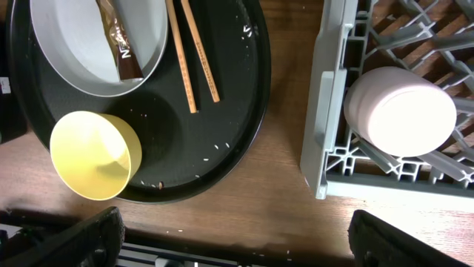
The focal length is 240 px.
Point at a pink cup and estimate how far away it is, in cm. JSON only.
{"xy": [400, 111], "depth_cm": 17.5}
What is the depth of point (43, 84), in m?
0.354
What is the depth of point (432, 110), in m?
0.170
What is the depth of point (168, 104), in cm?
32.2
